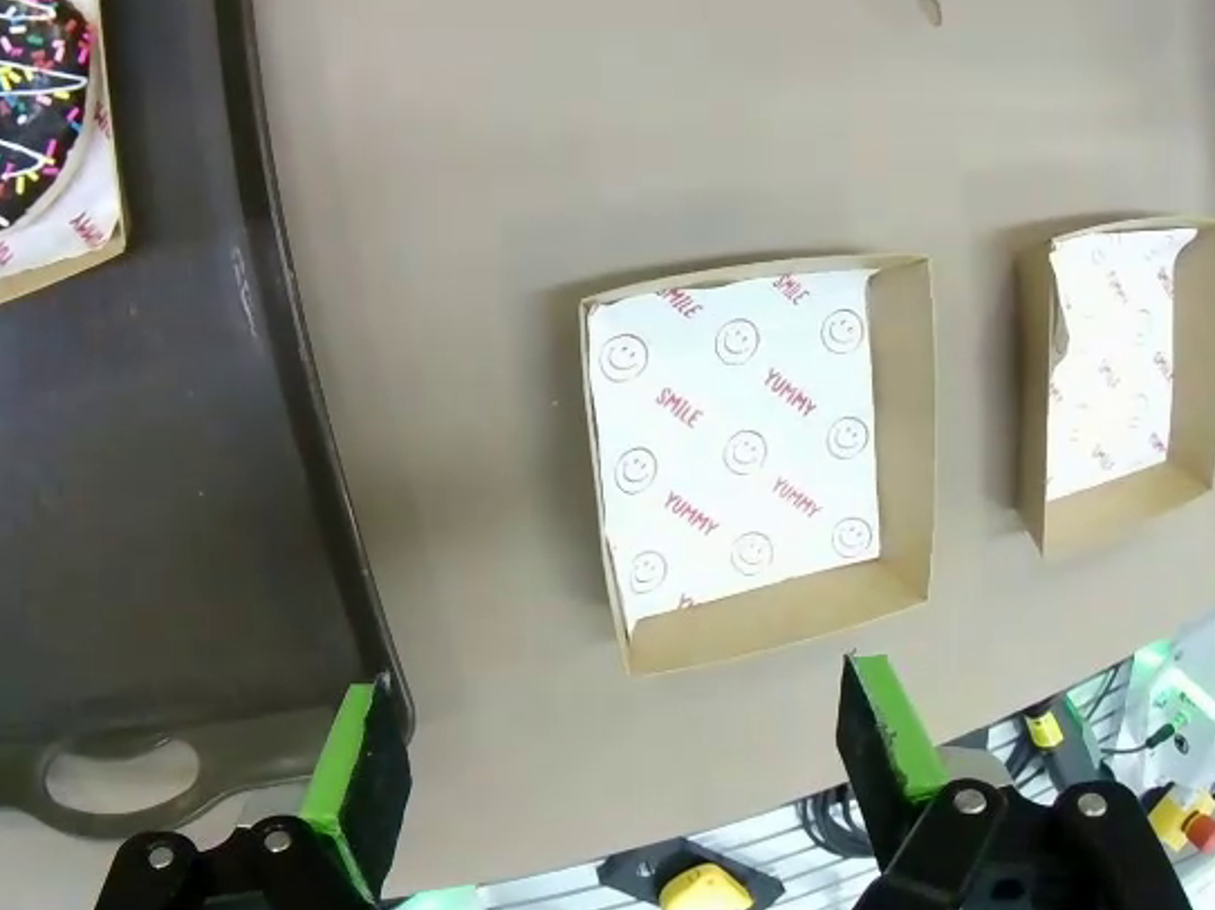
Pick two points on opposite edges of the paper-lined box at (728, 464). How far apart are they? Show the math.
Physical size ≈ 13.2 cm
Edges: (597, 479), (933, 443)
Size in pixels = √((933 − 597)² + (479 − 443)²) = 338 px
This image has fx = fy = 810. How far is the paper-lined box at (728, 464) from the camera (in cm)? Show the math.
Depth = focal length × physical size / size in pixels = 810 × 13.2 / 338 = 31.6 cm
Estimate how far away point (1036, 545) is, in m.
0.34
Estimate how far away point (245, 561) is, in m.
0.28
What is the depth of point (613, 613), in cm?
32.0
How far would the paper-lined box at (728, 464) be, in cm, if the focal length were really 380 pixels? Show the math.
Depth = focal length × physical size / size in pixels = 380 × 13.2 / 338 = 14.8 cm
